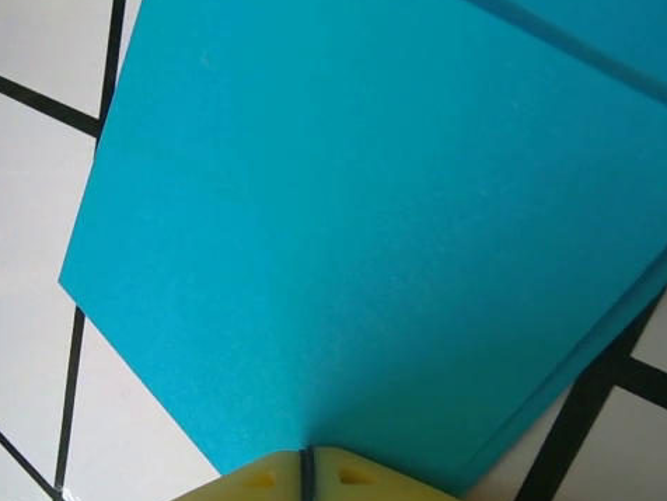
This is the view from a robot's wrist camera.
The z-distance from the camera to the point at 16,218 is 13.6 cm.
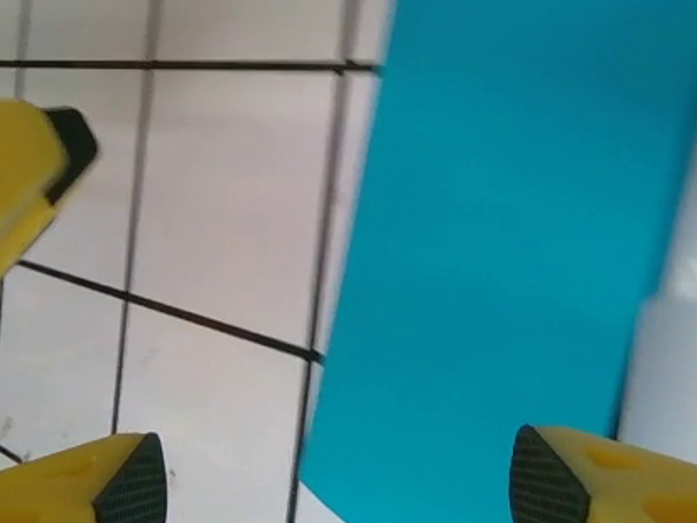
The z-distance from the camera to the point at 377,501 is 20.8 cm.
